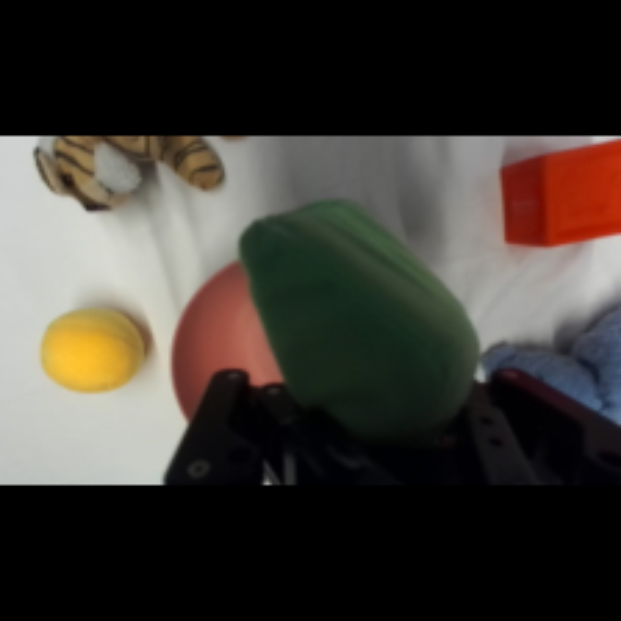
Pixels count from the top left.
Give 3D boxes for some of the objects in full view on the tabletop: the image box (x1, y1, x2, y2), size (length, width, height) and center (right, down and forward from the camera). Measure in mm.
- yellow ball: [42, 308, 144, 394]; [57, 54, 60]; [-157, 26, 258] mm

